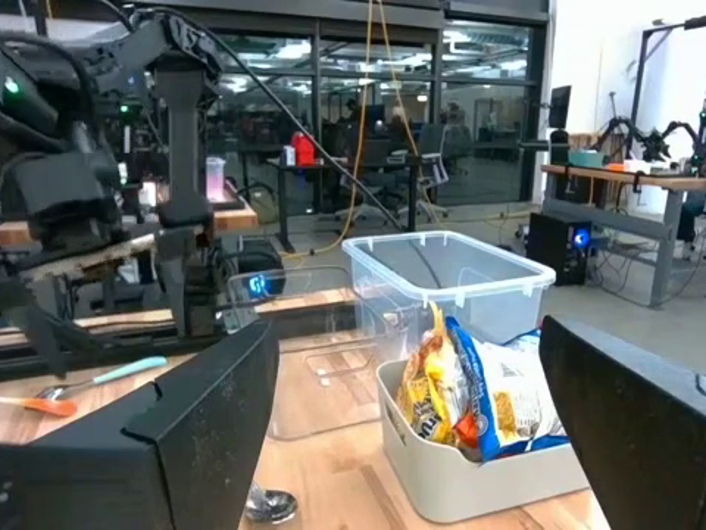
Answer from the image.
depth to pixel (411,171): 472.7 centimetres.
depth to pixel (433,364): 41.1 centimetres.
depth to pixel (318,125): 479.6 centimetres.
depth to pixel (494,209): 556.6 centimetres.
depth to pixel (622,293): 321.7 centimetres.
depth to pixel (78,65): 38.9 centimetres.
